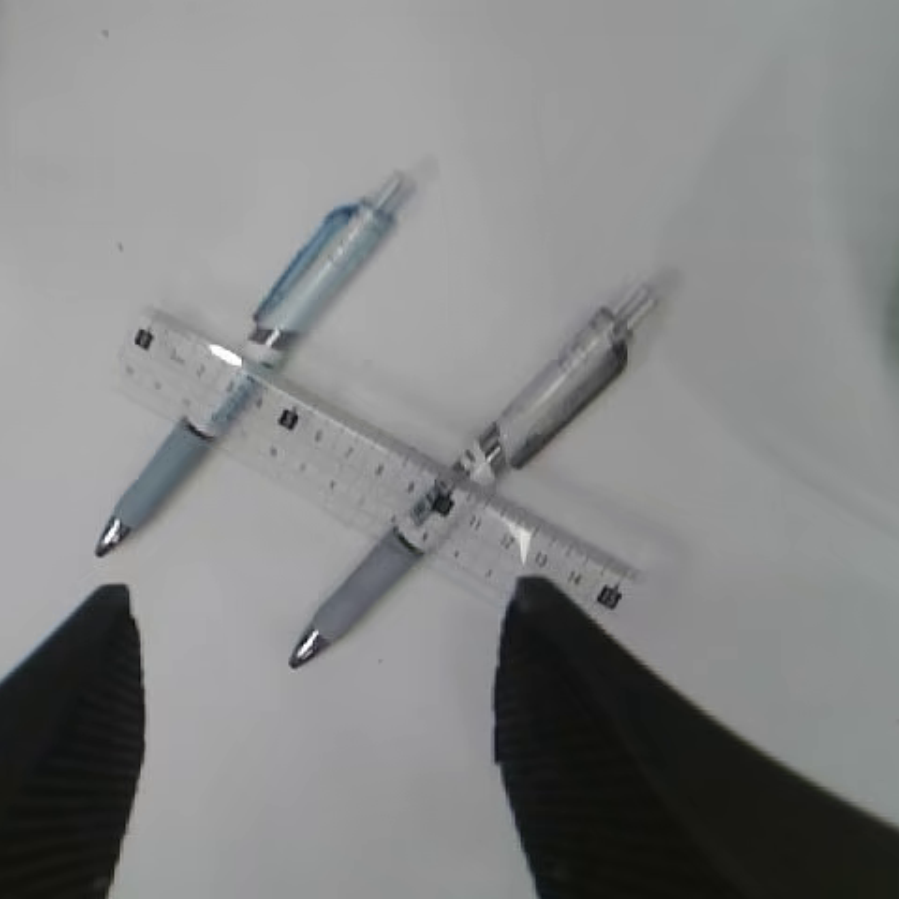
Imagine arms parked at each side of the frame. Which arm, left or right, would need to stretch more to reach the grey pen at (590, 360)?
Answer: left
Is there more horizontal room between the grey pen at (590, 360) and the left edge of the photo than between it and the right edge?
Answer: yes
